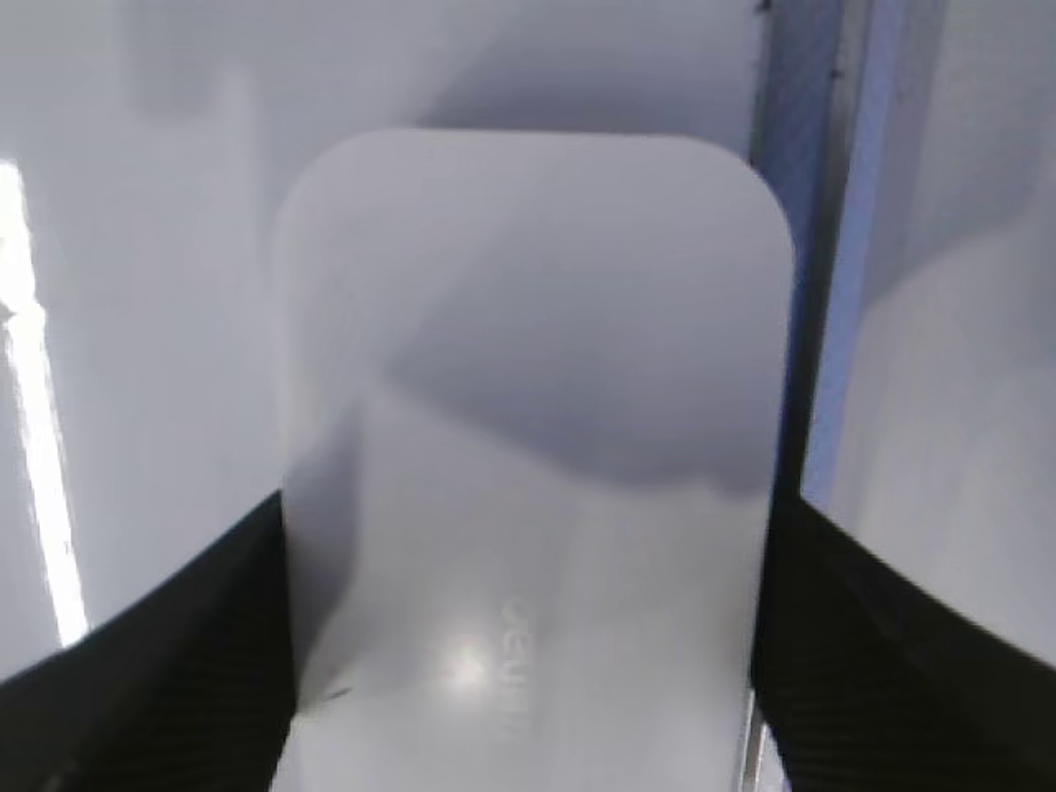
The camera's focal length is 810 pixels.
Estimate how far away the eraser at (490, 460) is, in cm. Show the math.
Physical span: about 6.0 cm
Edge pixels: (289, 460), (774, 460)
Span in pixels = 774 - 289 = 485 px
Depth = focal length * physical span / span in pixels = 810 * 6.0 / 485 = 10.0 cm
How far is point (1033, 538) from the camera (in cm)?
14.9
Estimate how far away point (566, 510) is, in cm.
10.2
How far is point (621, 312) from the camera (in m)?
0.097
